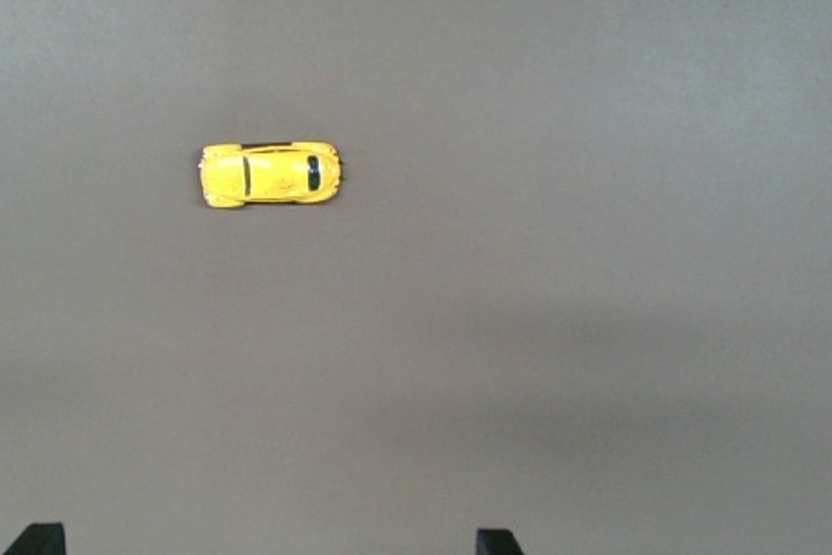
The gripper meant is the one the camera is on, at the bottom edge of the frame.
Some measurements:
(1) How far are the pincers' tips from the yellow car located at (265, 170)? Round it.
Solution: roughly 0.38 m
